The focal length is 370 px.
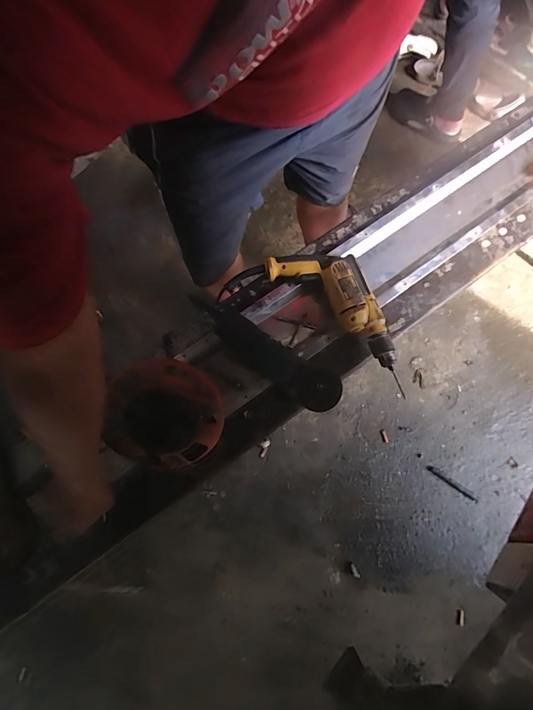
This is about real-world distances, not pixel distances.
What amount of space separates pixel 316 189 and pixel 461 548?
1.047 metres

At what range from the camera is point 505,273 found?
129.3 cm

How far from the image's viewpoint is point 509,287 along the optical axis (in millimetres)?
1282

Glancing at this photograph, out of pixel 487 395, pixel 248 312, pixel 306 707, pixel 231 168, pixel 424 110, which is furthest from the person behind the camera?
pixel 424 110

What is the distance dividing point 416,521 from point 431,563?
112mm

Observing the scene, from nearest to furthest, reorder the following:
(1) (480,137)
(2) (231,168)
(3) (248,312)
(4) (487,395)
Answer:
(2) (231,168) < (3) (248,312) < (1) (480,137) < (4) (487,395)

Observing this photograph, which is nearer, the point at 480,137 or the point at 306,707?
the point at 480,137

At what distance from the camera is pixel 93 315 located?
0.418 metres

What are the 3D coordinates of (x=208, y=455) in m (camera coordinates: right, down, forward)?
(-0.102, 0.178, 0.662)

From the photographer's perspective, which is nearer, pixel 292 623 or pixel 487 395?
pixel 292 623

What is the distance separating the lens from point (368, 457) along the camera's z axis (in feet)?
3.750

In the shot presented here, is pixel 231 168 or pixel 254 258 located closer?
pixel 231 168

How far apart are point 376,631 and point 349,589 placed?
4.83 inches

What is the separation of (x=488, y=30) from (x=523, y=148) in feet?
1.761

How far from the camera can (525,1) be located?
1408mm

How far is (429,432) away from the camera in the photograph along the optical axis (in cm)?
115.6

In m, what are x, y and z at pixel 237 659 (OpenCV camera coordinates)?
(-0.078, 0.803, 0.981)

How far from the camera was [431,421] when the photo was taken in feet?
3.819

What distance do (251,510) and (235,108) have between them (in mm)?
1001

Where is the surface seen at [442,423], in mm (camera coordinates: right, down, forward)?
(549, 213, 1163)

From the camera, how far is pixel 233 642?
0.990m

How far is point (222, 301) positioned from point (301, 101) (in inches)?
15.31

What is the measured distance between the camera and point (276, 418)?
701 mm
